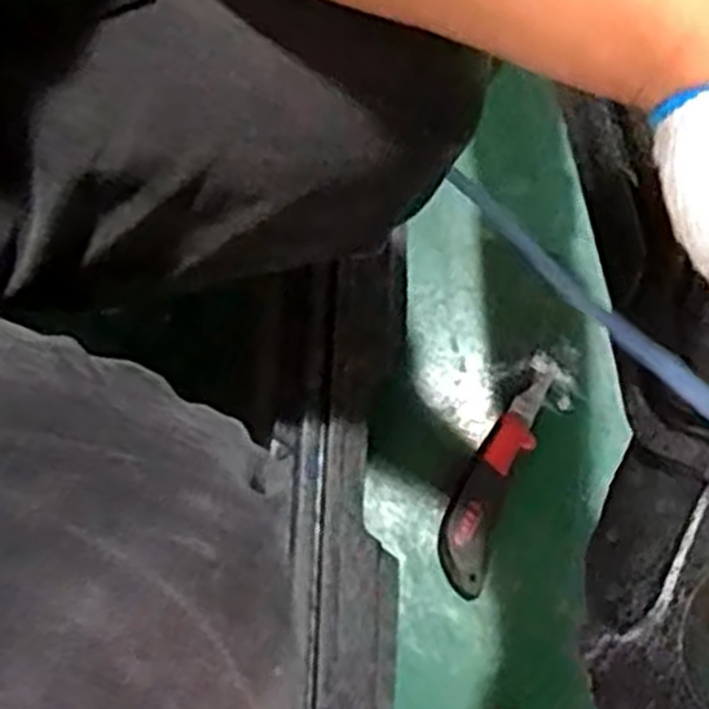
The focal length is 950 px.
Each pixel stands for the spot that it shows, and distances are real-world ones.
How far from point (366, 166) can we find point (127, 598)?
0.748ft

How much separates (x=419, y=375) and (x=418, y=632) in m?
0.194

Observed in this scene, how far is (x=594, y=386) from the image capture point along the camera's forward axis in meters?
0.718

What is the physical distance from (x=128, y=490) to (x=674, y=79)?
0.695 ft

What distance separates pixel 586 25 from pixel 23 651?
254 mm

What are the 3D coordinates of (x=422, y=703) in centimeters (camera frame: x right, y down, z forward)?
(4.8, 24.5, 65.4)

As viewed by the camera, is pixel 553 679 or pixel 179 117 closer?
pixel 179 117

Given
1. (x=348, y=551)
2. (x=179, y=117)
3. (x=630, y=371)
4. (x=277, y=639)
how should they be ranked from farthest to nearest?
(x=348, y=551) > (x=179, y=117) > (x=630, y=371) > (x=277, y=639)

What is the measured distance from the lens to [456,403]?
729mm

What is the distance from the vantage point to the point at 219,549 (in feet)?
0.916

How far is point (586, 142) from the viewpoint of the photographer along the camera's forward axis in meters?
0.470

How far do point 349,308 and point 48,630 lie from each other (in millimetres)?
417

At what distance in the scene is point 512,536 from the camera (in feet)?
2.240

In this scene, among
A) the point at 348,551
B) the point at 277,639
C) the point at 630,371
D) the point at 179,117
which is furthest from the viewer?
the point at 348,551

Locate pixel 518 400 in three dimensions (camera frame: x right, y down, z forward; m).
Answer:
(0.125, 0.035, 0.715)

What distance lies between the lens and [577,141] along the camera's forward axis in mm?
479

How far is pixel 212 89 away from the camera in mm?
407

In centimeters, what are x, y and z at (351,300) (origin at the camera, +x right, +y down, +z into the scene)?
(-0.1, -3.6, 65.6)

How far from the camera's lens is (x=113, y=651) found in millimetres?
260

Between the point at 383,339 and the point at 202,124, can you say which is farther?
the point at 383,339

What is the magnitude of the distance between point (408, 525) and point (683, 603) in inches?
15.25

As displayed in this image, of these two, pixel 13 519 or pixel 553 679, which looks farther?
pixel 553 679

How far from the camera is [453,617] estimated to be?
0.674m
